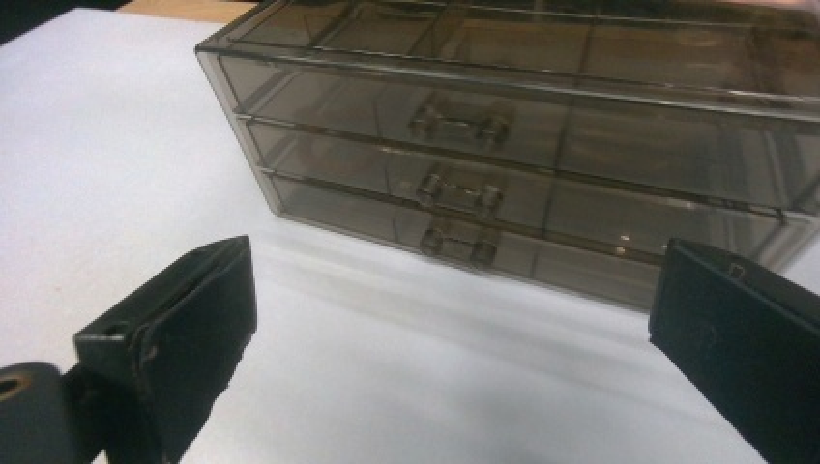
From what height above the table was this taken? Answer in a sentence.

The camera is at 178 millimetres.

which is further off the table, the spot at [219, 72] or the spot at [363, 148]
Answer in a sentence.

It's the spot at [219, 72].

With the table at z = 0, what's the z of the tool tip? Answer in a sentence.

The drop is 88 millimetres.

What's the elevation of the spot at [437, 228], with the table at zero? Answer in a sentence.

Its height is 25 millimetres.

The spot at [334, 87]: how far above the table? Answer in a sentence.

Its height is 92 millimetres.

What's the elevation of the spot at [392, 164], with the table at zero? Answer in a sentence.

It's 59 millimetres up.

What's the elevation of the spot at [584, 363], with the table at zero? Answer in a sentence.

It's 0 millimetres up.

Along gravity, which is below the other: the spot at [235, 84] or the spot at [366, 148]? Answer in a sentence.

It's the spot at [366, 148].

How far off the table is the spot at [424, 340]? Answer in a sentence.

It's 0 millimetres up.

